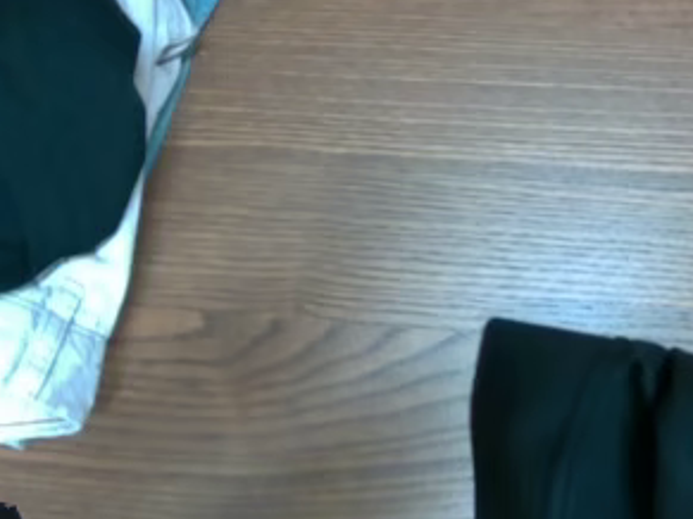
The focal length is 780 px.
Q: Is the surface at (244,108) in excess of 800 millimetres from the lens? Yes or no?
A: No
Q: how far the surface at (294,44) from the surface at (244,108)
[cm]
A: 4.4 centimetres
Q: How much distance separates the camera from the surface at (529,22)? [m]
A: 0.417 metres
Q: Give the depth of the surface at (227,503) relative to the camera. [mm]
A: 395 millimetres
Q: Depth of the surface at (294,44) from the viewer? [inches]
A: 16.7 inches
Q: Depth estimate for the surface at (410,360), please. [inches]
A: 15.7 inches
